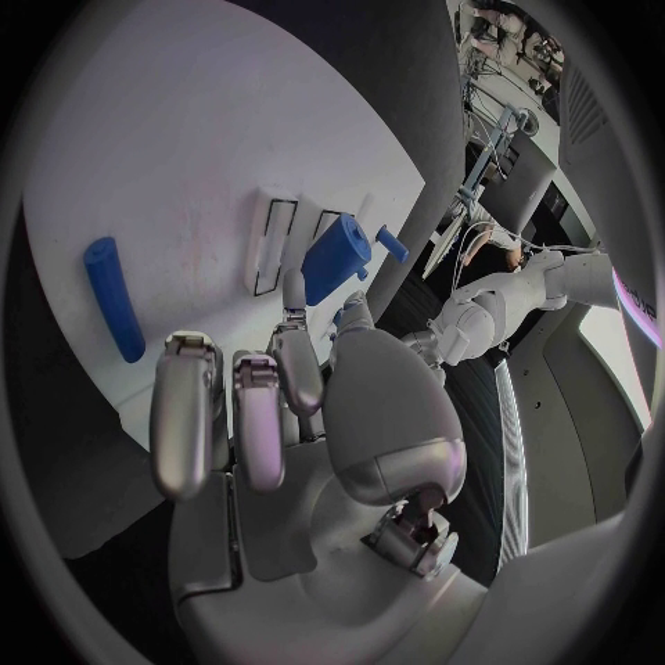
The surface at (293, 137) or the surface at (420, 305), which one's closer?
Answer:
the surface at (293, 137)
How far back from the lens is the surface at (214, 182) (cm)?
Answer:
about 6.7 cm
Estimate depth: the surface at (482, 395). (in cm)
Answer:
about 181.7 cm
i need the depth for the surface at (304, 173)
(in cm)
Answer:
about 10.0 cm
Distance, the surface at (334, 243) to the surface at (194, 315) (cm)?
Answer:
about 9.5 cm
